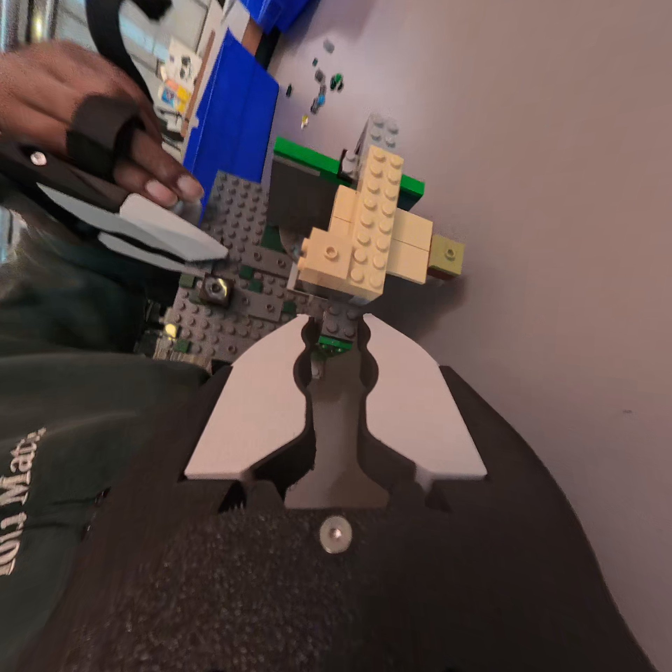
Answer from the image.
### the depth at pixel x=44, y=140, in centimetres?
14.4 centimetres

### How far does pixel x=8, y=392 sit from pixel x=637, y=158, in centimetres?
43.1 centimetres

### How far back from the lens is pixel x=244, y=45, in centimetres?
59.5 centimetres

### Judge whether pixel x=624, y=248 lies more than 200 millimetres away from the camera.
no

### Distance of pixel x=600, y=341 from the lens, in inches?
4.1 inches

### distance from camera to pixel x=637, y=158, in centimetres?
10.9 centimetres

